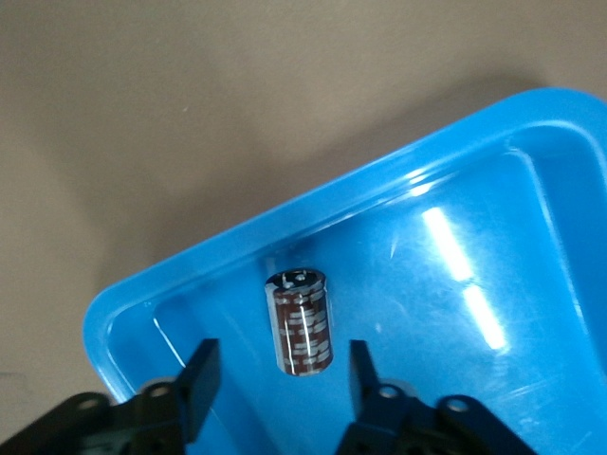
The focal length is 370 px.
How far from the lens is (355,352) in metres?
0.146

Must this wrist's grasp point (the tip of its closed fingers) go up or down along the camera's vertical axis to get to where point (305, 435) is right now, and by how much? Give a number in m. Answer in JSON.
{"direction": "down", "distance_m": 0.064}

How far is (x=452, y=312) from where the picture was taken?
19.3 centimetres

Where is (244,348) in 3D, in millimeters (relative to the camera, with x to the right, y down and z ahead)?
(-36, 67, 211)

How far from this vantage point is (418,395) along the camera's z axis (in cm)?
20.9

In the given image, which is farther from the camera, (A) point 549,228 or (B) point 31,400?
(B) point 31,400

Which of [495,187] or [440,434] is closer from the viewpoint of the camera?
[440,434]

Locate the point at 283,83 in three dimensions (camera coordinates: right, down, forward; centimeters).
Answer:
(-1.1, -6.9, 17.1)

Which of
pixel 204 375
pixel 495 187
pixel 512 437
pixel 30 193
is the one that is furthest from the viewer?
pixel 30 193

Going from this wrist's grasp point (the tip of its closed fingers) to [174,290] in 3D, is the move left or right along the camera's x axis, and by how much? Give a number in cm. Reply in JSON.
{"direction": "left", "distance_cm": 5.2}

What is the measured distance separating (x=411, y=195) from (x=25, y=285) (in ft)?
0.739

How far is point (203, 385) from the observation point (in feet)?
0.446

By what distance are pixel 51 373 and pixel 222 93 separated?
20.7cm

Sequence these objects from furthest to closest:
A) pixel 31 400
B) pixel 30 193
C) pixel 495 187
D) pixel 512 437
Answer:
pixel 31 400 > pixel 30 193 > pixel 495 187 > pixel 512 437

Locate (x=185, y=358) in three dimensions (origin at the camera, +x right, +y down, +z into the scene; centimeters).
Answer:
(-7.1, 7.5, 21.5)

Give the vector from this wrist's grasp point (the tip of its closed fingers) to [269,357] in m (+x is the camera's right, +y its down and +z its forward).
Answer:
(-0.011, 0.011, 0.047)

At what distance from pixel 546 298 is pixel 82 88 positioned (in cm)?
25.5

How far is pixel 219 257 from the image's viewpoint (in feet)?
0.523

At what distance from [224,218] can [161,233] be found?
0.036 m

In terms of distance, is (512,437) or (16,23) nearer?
(512,437)

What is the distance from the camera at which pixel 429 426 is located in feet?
0.345

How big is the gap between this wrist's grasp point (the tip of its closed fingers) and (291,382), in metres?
0.058

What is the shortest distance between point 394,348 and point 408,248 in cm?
5.9

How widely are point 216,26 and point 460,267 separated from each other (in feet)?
0.540

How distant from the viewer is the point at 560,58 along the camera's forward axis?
0.159 metres

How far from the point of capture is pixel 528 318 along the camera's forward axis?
0.190m

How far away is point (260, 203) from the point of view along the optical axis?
188 mm
